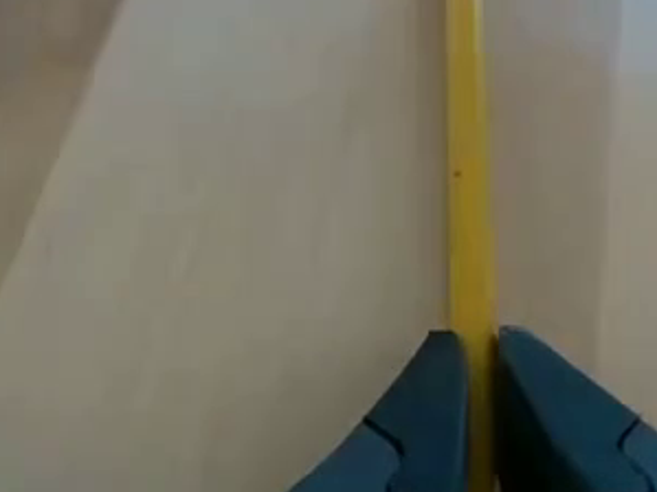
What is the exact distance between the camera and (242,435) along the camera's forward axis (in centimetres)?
7.4

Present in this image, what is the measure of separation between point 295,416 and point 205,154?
0.032 meters

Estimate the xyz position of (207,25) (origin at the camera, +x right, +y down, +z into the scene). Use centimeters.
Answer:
(-1.5, -2.7, 8.9)

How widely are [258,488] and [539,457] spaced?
28 millimetres

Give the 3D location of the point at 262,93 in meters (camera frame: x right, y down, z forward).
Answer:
(-0.008, -0.018, 0.087)

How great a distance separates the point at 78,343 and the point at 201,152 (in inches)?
0.99

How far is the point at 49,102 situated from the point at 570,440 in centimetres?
7.2

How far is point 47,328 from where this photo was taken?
0.081 meters

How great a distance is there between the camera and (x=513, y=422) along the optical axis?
0.074 m

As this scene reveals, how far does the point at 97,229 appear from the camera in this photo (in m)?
0.081

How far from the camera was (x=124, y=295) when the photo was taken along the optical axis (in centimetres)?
7.9

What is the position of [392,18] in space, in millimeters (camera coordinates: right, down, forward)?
(8, -30, 93)

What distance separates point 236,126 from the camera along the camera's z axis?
0.279 feet

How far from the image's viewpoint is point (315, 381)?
0.076 meters

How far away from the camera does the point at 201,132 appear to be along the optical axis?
85mm

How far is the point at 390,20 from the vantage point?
3.65 inches
